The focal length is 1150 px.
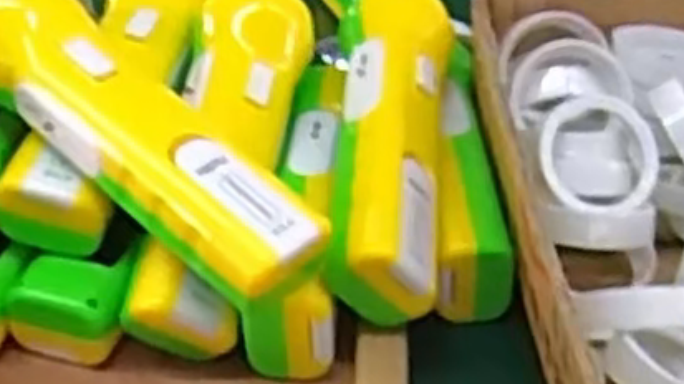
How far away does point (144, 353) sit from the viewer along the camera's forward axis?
0.447 metres

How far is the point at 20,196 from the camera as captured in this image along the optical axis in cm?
43.2

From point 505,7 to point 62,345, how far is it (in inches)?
10.00

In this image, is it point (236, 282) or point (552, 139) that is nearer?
point (236, 282)

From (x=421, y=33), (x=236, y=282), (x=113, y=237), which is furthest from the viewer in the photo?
(x=421, y=33)

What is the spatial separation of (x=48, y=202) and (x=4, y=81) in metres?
0.051

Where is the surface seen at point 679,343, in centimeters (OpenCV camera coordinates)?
(12.8, 5.8, 43.6)

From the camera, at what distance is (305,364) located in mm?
437

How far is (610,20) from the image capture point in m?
0.555

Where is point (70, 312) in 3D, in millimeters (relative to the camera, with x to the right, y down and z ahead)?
(-101, 45, 435)

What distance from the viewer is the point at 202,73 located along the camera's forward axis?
0.481 metres

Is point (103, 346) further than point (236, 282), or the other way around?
point (103, 346)

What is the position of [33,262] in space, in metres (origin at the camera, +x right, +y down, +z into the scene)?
(-0.118, 0.027, 0.451)

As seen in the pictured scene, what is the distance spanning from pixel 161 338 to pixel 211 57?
122mm

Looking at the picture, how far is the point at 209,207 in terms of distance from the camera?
0.398 m

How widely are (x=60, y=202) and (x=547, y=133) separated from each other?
0.195 m

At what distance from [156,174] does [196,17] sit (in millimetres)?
130

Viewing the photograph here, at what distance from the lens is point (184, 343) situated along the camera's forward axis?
1.438ft

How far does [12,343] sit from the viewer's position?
0.452m

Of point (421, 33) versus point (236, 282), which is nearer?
point (236, 282)

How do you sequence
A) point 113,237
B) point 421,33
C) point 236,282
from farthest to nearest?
1. point 421,33
2. point 113,237
3. point 236,282

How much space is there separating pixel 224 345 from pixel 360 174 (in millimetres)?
82

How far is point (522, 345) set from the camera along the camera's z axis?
18.20 inches
